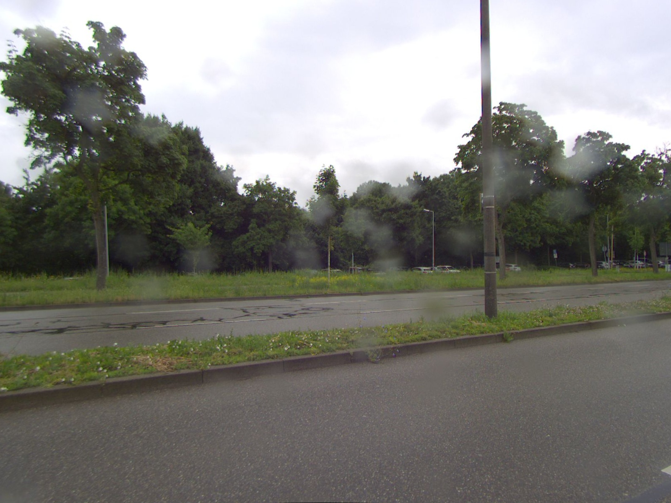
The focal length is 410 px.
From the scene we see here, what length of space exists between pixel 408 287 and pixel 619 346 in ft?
50.7

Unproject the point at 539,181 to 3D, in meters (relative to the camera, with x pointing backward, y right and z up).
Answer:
(-29.05, 14.14, 4.70)

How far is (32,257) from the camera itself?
35.7 m

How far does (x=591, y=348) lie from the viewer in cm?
656

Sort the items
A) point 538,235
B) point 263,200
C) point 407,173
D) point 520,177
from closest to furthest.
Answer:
point 520,177 → point 263,200 → point 407,173 → point 538,235

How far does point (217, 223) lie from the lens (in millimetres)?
38904

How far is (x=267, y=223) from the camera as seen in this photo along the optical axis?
1526 inches

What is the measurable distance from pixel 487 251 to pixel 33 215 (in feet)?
129

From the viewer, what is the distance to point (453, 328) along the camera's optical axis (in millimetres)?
7078

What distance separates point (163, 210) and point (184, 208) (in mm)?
2484

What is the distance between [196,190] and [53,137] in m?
24.5

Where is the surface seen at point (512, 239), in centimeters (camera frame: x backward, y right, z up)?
(-6004, 2547, 170)

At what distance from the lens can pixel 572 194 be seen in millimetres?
35413

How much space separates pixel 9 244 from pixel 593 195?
49.3 metres

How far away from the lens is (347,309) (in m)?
11.7

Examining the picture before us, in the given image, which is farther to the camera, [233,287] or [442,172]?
[442,172]

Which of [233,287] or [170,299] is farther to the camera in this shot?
[233,287]

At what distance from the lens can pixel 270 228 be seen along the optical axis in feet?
129

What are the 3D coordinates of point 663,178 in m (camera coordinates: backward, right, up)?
(-41.01, 31.95, 6.83)

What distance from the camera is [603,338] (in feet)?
23.7

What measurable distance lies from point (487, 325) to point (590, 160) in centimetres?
3057

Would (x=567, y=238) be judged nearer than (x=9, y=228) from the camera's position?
No

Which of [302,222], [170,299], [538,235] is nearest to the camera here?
[170,299]
